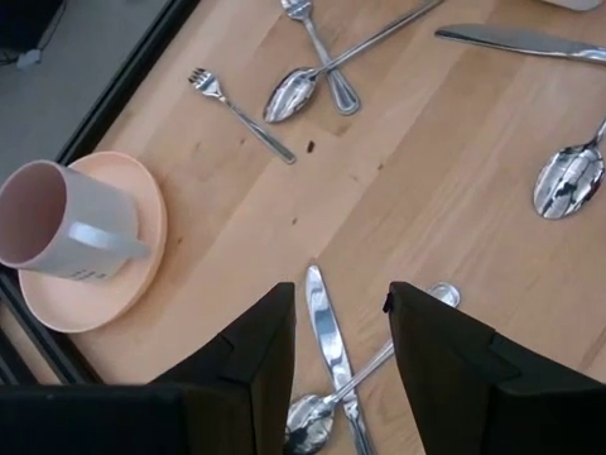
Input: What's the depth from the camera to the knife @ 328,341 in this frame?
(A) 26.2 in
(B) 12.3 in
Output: B
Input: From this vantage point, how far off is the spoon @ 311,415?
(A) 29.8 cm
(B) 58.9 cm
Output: A
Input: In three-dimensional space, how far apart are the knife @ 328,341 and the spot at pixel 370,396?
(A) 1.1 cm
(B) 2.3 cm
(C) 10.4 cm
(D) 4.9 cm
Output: D
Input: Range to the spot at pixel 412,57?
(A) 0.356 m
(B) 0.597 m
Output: A
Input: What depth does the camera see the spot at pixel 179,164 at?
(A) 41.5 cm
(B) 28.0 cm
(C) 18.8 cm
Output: A
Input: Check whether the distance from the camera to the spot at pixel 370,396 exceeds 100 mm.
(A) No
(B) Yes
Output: B
